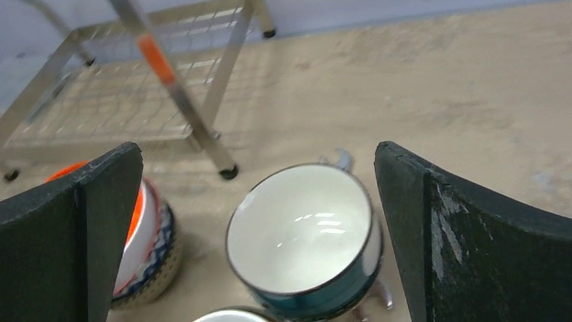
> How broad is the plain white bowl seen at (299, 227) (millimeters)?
109 mm
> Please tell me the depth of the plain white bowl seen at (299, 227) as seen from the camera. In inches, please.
11.4 in
